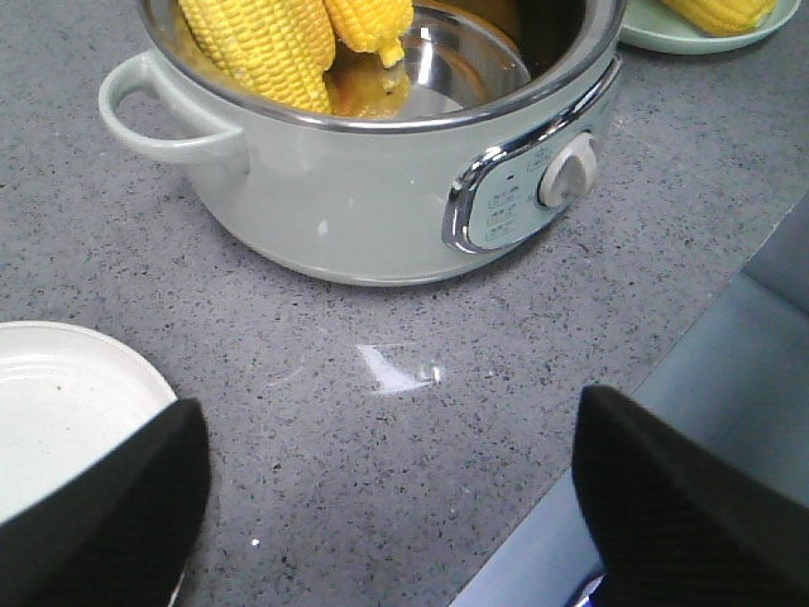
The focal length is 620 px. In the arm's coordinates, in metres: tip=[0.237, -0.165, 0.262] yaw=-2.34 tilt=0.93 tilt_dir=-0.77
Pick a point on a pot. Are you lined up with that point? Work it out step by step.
Pot: at (413, 196)
Going straight down, the gripper lands at: (375, 568)
Offset right in the picture ≈ 0.014 m
Offset up in the picture ≈ 0.138 m
Picture right, in the arm's axes = (cos(yaw), sin(yaw)) = (cos(-2.34), sin(-2.34)) = (-0.696, -0.718)
Picture up, in the arm's axes = (-sin(yaw), cos(yaw)) = (0.718, -0.696)
Move = offset right · picture right + offset up · picture up = 0.014 · (-0.696, -0.718) + 0.138 · (0.718, -0.696) = (0.089, -0.106) m
Goal = tip + move = (0.237, -0.165) + (0.089, -0.106) = (0.326, -0.271) m
Length of the move = √(0.089² + (-0.106)²) = 0.138 m
Lined up (within 0.02 m)? 0.138 ≥ 0.02, so no
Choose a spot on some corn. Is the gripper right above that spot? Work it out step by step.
Corn: at (369, 25)
Going straight down, the gripper lands at: (375, 568)
Offset right in the picture ≈ -0.008 m
Offset up in the picture ≈ 0.265 m
Picture right, in the arm's axes = (cos(yaw), sin(yaw)) = (cos(-2.34), sin(-2.34)) = (-0.696, -0.718)
Picture up, in the arm's axes = (-sin(yaw), cos(yaw)) = (0.718, -0.696)
Move = offset right · picture right + offset up · picture up = -0.008 · (-0.696, -0.718) + 0.265 · (0.718, -0.696) = (0.196, -0.179) m
Goal = tip + move = (0.237, -0.165) + (0.196, -0.179) = (0.433, -0.344) m
Length of the move = √(0.196² + (-0.179)²) = 0.265 m
Lined up (within 0.02 m)? 0.265 ≥ 0.02, so no
